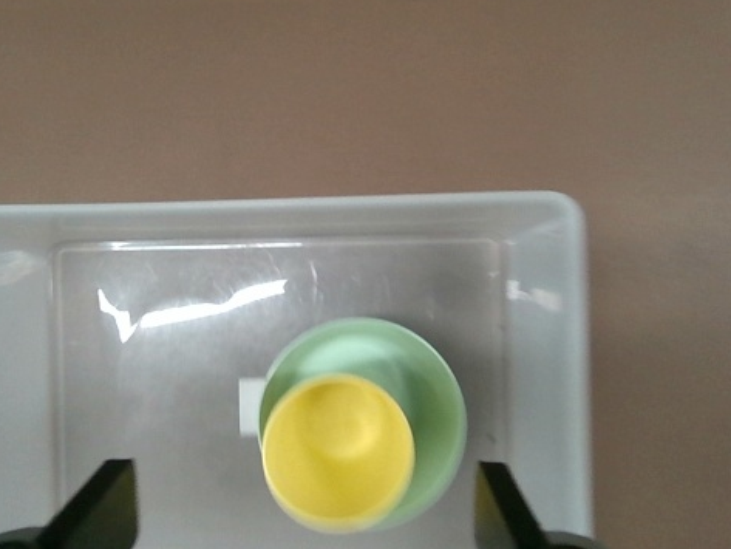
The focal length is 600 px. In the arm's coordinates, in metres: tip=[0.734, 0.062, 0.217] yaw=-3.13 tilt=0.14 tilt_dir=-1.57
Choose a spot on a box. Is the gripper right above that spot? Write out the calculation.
Box: at (254, 206)
Spot straight below the gripper: (324, 409)
Error right in the image: about -0.032 m
Error up in the image: about 0.103 m
Image right, in the arm's axes = (cos(yaw), sin(yaw)) = (cos(-3.13), sin(-3.13)) = (-1.000, -0.012)
Image up, in the arm's axes = (-sin(yaw), cos(yaw)) = (0.012, -1.000)
Move = error right * image right + error up * image up = -0.032 * (-1.000, -0.012) + 0.103 * (0.012, -1.000) = (0.033, -0.103) m
New position = tip + move = (0.734, 0.062) + (0.033, -0.103) = (0.767, -0.041) m
Length of the move = sqrt(0.033^2 + (-0.103)^2) = 0.108 m
Lined up (within 0.02 m)? 0.108 >= 0.02, so no
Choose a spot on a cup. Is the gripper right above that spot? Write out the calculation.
Cup: at (339, 450)
Spot straight below the gripper: (324, 409)
Error right in the image: about 0.007 m
Error up in the image: about -0.022 m
Image right, in the arm's axes = (cos(yaw), sin(yaw)) = (cos(-3.13), sin(-3.13)) = (-1.000, -0.012)
Image up, in the arm's axes = (-sin(yaw), cos(yaw)) = (0.012, -1.000)
Move = error right * image right + error up * image up = 0.007 * (-1.000, -0.012) + (-0.022) * (0.012, -1.000) = (-0.007, 0.022) m
New position = tip + move = (0.734, 0.062) + (-0.007, 0.022) = (0.727, 0.084) m
Length of the move = sqrt((-0.007)^2 + 0.022^2) = 0.023 m
Lined up (within 0.02 m)? 0.023 >= 0.02, so no
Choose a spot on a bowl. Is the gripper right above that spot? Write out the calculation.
Bowl: at (439, 392)
Spot straight below the gripper: (324, 409)
Error right in the image: about 0.064 m
Error up in the image: about 0.004 m
Image right, in the arm's axes = (cos(yaw), sin(yaw)) = (cos(-3.13), sin(-3.13)) = (-1.000, -0.012)
Image up, in the arm's axes = (-sin(yaw), cos(yaw)) = (0.012, -1.000)
Move = error right * image right + error up * image up = 0.064 * (-1.000, -0.012) + 0.004 * (0.012, -1.000) = (-0.064, -0.005) m
New position = tip + move = (0.734, 0.062) + (-0.064, -0.005) = (0.670, 0.057) m
Length of the move = sqrt((-0.064)^2 + (-0.005)^2) = 0.064 m
Lined up (within 0.02 m)? 0.064 >= 0.02, so no
